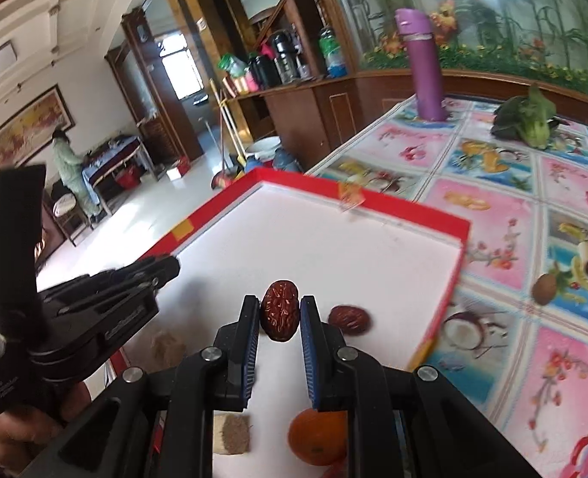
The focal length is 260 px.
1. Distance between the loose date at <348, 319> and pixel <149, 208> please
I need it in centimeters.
Somewhere around 290.7 cm.
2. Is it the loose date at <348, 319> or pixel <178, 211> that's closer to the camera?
Going with the loose date at <348, 319>.
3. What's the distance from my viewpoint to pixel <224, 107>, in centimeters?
I'd estimate 186.4 cm.
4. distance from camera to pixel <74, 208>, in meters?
Somewhere near 2.668 m.
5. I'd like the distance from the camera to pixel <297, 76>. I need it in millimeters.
Close to 1539 mm.
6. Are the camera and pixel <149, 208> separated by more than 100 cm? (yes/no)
Yes
